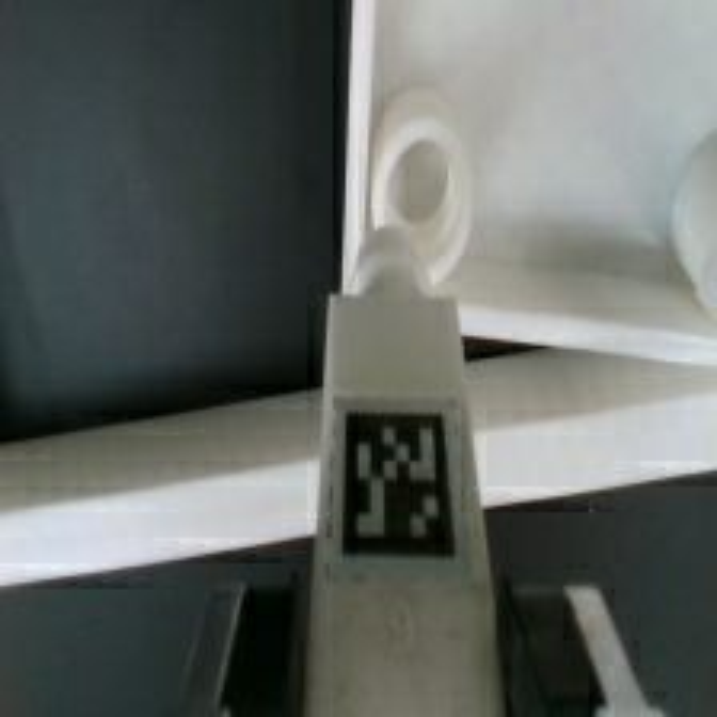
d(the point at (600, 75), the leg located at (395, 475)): 143 mm
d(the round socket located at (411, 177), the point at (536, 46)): 50 mm
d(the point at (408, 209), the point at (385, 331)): 103 mm
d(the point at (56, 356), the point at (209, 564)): 84 mm
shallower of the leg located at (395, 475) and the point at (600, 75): the leg located at (395, 475)
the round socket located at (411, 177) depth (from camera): 188 mm
